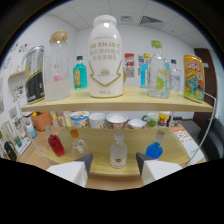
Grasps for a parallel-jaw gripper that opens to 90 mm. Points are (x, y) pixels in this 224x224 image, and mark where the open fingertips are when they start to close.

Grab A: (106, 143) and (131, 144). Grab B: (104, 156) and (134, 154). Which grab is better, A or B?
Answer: A

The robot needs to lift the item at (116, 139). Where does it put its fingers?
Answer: [[109, 145], [128, 145]]

